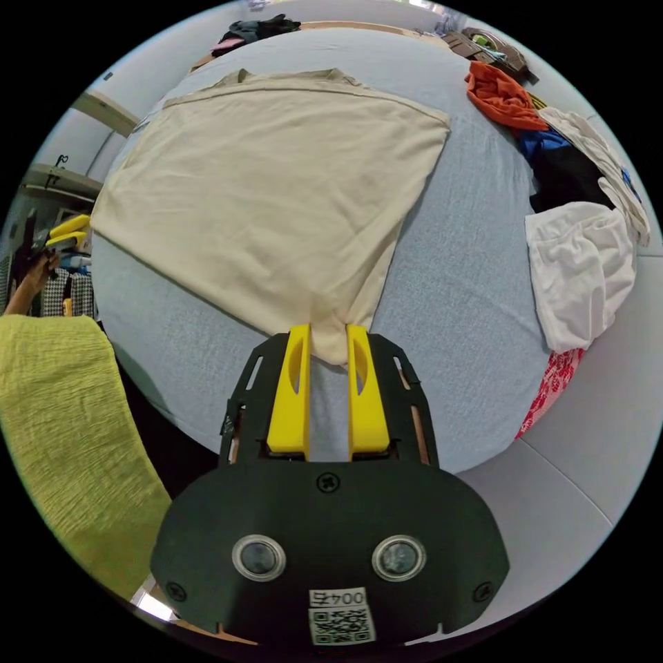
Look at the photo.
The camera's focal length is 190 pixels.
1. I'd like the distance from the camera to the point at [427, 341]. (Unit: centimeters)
26.8
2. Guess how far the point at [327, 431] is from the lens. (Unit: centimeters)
29.5
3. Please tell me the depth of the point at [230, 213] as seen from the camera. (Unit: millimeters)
237
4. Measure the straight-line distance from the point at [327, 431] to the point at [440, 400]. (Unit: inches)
7.6
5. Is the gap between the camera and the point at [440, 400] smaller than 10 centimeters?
no
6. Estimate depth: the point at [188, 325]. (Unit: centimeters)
27.0
